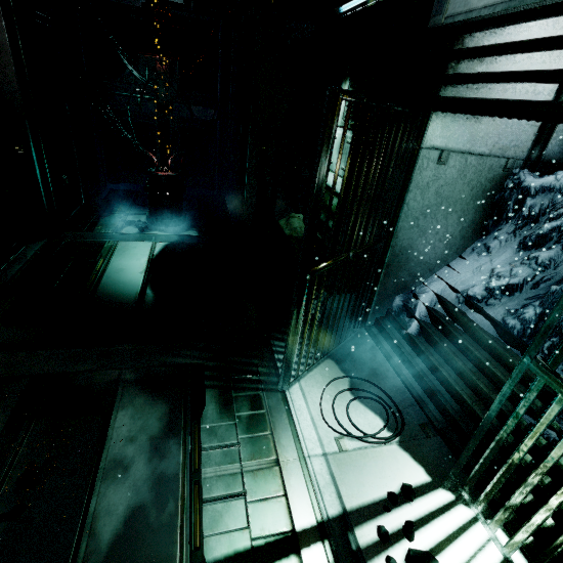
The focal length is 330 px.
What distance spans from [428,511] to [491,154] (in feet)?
13.0

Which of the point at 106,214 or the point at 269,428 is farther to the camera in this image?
the point at 106,214

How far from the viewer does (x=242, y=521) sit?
2.55 metres

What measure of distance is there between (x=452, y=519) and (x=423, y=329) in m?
2.16

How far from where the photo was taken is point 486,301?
4010 mm

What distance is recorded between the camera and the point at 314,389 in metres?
3.81

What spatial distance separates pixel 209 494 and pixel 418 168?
3986 millimetres

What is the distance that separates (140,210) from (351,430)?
25.2 ft

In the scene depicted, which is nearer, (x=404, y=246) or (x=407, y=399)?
(x=407, y=399)

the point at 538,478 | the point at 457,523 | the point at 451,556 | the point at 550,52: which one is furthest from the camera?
the point at 550,52

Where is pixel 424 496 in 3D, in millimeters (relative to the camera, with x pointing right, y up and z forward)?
(1263, -1902, 2873)

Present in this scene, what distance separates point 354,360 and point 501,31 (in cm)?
396

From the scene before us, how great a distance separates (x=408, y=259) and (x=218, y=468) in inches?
136

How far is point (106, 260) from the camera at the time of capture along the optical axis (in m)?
5.82

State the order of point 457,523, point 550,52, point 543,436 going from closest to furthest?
point 457,523
point 543,436
point 550,52

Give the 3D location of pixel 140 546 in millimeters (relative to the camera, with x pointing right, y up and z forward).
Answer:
(-995, -1874, 2337)

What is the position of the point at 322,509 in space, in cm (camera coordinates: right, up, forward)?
(34, -187, 269)

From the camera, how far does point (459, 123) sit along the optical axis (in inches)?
146

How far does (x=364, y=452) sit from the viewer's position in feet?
10.4

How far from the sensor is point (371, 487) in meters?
2.89

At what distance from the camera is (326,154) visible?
8.14 feet

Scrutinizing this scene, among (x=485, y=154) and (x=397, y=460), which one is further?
(x=485, y=154)

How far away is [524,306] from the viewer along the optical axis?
3.58 metres
